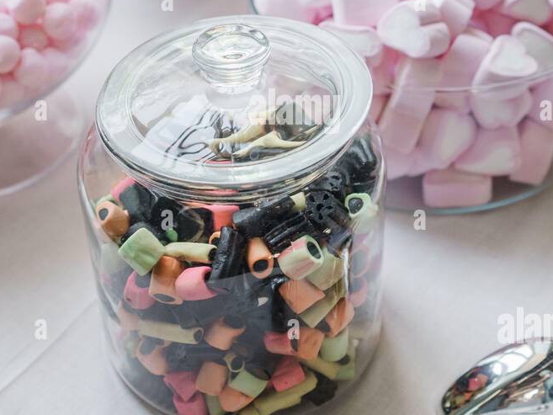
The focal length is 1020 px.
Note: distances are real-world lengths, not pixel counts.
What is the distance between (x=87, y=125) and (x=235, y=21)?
0.98ft

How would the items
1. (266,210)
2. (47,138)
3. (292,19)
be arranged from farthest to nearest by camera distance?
(47,138)
(292,19)
(266,210)

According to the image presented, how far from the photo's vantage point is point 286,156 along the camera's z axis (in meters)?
0.62

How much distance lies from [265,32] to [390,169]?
194 millimetres

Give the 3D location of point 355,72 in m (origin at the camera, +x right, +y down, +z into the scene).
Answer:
(0.05, -0.09, 0.68)

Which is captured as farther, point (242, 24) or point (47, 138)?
point (47, 138)

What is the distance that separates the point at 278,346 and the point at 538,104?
1.06ft

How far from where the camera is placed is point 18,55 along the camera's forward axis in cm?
81

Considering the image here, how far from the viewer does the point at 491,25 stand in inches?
33.6

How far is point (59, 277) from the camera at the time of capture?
2.74ft

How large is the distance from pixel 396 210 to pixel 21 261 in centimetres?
32

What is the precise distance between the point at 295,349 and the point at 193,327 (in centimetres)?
7

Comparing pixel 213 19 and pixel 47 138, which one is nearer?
pixel 213 19

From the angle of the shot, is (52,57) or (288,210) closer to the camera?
(288,210)

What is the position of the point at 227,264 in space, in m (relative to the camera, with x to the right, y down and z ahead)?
(-0.03, 0.03, 0.62)

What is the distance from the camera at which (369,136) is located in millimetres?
712

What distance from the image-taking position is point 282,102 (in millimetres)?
673

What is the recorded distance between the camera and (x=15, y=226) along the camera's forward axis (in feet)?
2.88

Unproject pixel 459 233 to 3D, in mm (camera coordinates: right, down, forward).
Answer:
(152, 22, 853)

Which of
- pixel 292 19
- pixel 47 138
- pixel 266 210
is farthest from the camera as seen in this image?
pixel 47 138

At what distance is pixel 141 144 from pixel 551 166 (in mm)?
408

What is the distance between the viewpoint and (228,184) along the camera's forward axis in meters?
0.60

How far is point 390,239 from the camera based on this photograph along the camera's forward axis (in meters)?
0.85
